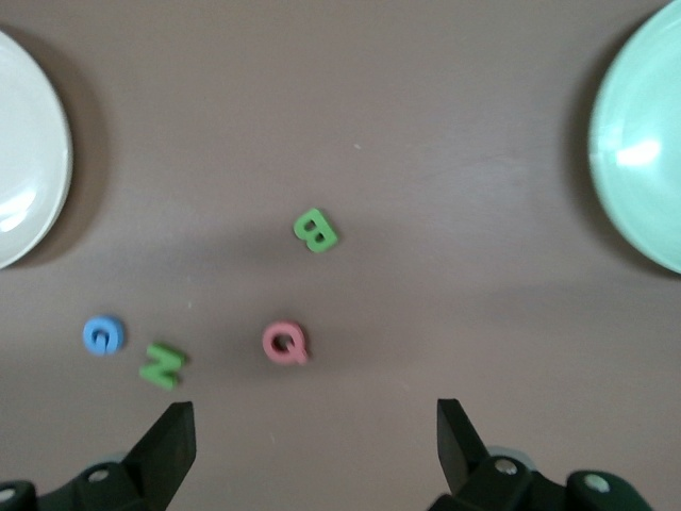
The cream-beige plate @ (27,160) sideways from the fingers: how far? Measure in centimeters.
24.6 left
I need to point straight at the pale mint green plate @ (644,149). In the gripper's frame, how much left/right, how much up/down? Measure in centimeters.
22.3 right; 12.0 up
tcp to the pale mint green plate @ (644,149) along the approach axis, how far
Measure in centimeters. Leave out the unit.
13.4
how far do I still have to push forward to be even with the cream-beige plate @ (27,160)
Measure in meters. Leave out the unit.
0.187
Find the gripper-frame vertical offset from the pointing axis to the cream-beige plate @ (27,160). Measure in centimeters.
11.8 up
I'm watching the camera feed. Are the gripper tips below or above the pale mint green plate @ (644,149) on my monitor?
below
